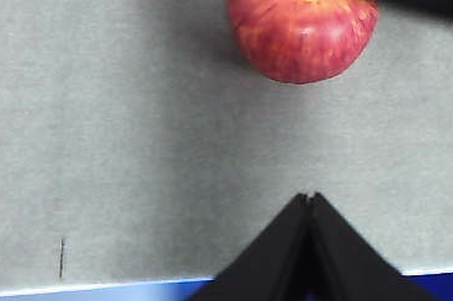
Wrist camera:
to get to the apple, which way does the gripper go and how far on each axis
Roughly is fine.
0 inches left, 1 inch up, 5 inches forward
